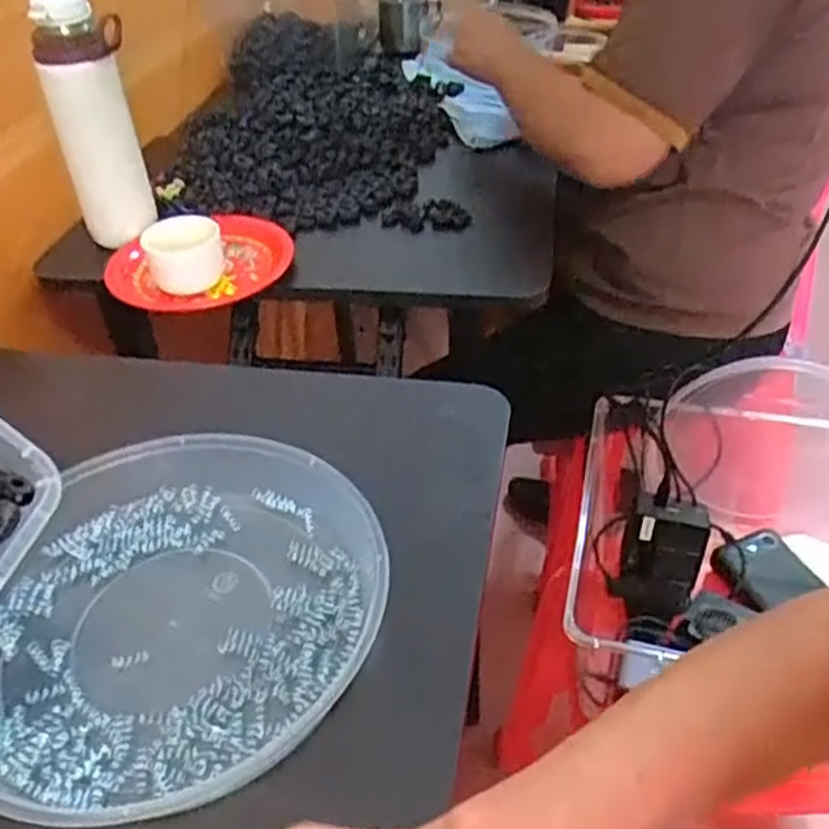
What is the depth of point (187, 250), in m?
0.688
